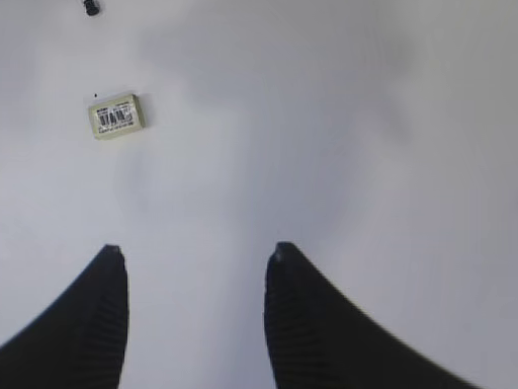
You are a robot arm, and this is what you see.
- range to the eraser from gripper tips (mm): 212
